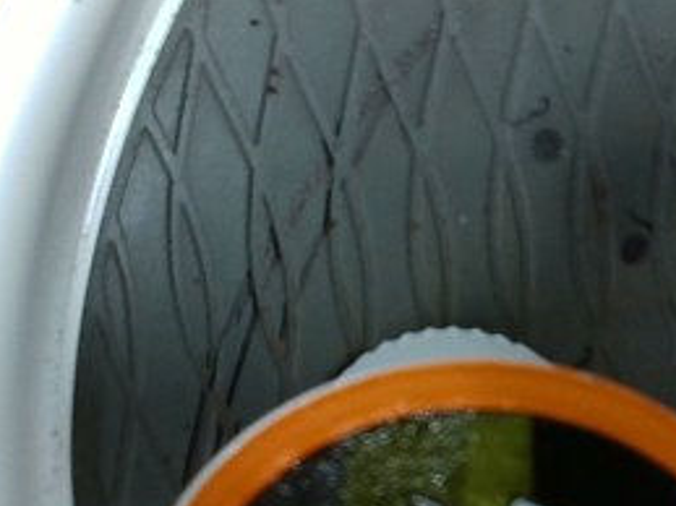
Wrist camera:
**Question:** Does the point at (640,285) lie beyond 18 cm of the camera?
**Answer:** no

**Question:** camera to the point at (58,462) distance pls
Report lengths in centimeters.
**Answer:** ~10.5 cm

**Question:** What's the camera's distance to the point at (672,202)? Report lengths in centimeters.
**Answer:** ~9.6 cm

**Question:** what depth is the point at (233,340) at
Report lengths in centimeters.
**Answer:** ~10.3 cm

